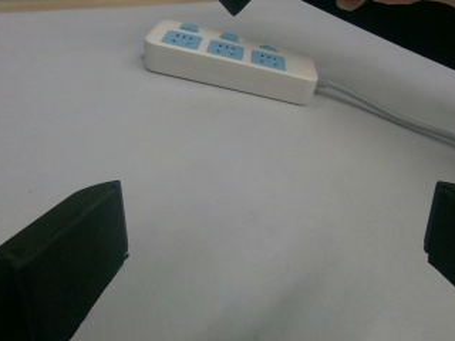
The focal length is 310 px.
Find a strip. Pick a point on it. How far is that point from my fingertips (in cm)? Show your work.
Where the fingertips would meet: pixel (273, 191), depth ≈ 11.4 cm
Strip: pixel (231, 60), depth ≈ 28.3 cm
Ahead = object depth − fingertip depth = 28.3 − 11.4 = 16.9 cm
Right of the fingertips ≈ -2.5 cm
Down from the fingertips ≈ -10.9 cm
Total distance = √(ahead² + right² + down²) = √(16.9² + (-2.5)² + (-10.9)²) = 20.3 cm
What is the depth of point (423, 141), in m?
0.31
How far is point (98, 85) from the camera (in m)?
0.26
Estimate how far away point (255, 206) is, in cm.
20.1
